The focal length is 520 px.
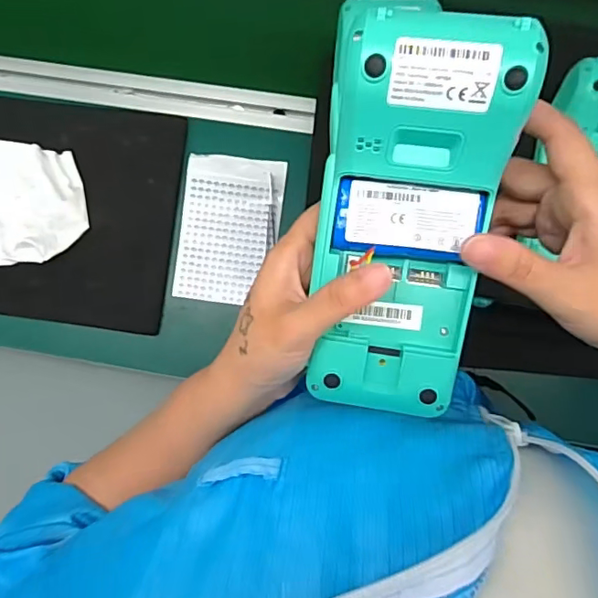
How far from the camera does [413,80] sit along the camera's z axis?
0.21 m

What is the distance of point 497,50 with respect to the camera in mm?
205

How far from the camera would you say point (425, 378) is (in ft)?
0.84

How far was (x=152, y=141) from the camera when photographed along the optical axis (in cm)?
58.2

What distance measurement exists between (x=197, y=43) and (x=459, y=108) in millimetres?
703

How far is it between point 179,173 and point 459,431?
43.6cm

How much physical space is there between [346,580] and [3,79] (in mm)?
651

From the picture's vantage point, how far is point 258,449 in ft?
0.84

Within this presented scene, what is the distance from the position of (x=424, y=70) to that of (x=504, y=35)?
31mm

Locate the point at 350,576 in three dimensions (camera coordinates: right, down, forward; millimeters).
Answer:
(20, 109, 202)

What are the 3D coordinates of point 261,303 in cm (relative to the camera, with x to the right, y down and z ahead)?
(-1.9, 0.2, 26.2)

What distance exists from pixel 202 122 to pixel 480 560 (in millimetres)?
530

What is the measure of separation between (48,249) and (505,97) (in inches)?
19.83

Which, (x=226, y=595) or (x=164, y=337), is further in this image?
(x=164, y=337)

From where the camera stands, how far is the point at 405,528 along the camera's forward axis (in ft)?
0.71

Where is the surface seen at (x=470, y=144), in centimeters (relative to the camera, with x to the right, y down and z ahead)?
(7.2, -6.5, 22.7)

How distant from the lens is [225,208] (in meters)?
0.59

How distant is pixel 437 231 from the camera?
249 millimetres

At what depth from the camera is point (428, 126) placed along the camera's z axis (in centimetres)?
22.3

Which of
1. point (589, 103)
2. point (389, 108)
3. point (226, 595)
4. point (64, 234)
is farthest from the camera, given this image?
point (64, 234)

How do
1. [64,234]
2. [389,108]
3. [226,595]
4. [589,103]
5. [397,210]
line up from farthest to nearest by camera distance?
[64,234] → [589,103] → [397,210] → [389,108] → [226,595]

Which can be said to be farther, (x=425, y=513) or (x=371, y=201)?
(x=371, y=201)

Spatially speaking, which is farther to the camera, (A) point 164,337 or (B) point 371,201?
(A) point 164,337
